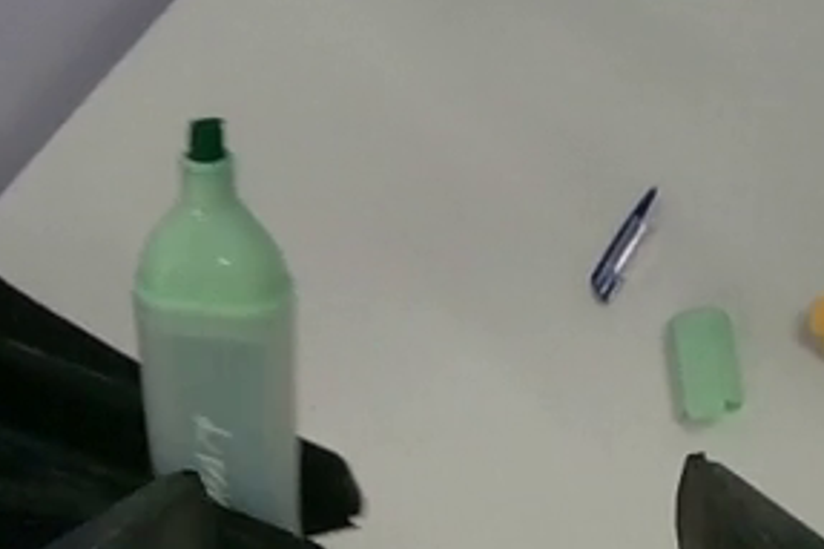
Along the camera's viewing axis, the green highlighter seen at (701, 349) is 41.1 centimetres out.
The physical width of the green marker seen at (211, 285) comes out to 2.2 centimetres.
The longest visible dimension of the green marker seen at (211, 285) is 6.0 centimetres.
